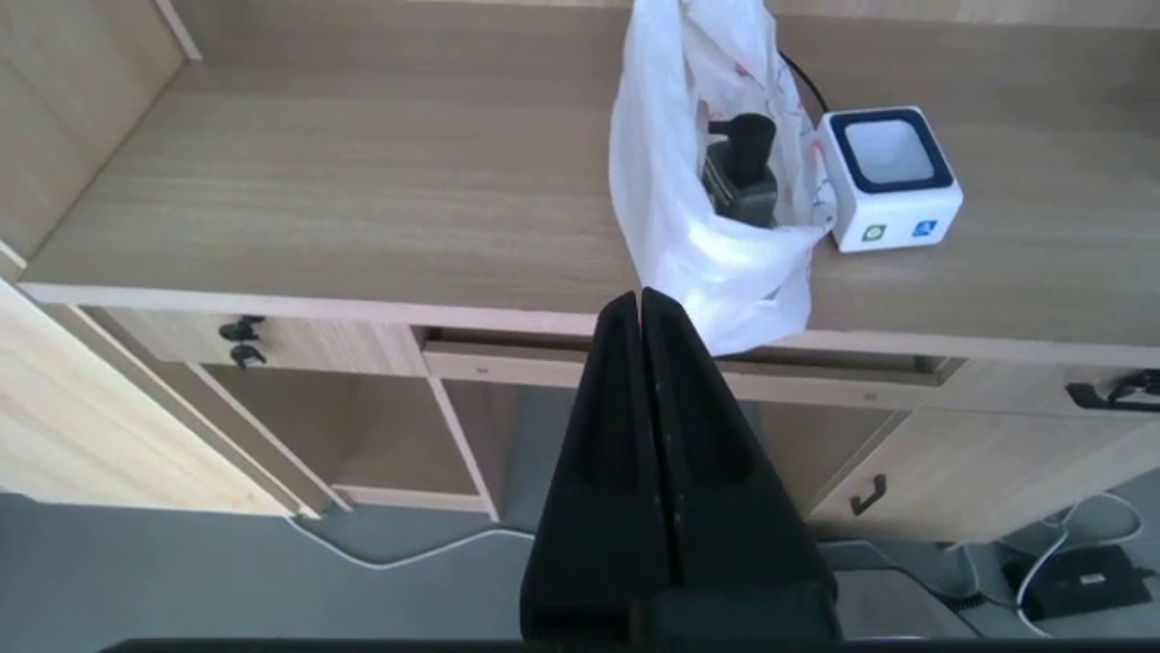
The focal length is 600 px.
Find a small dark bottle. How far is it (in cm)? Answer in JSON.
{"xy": [747, 144], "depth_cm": 41.7}
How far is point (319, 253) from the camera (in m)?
0.500
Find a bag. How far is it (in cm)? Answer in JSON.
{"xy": [727, 265], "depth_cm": 37.0}
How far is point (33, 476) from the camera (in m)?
0.866
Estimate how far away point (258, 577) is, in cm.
101.2
